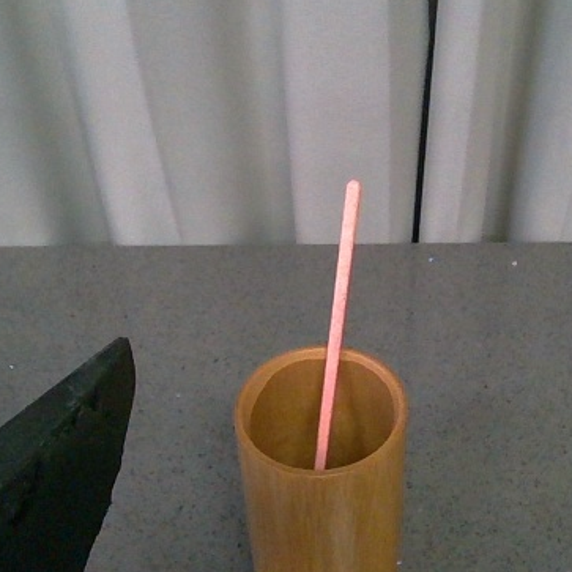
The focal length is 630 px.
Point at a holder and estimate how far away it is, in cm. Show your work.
Location: (320, 476)
Endpoints: (241, 466), (402, 466)
Size in the image = 402 − 241 = 161 px
Real size ≈ 7.3 cm
Distance from the camera = focal length × real size ÷ size in the image = 630 × 7.3 ÷ 161 = 28.6 cm
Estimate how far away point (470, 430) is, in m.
0.445
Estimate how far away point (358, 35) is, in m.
0.548
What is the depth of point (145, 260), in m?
0.650
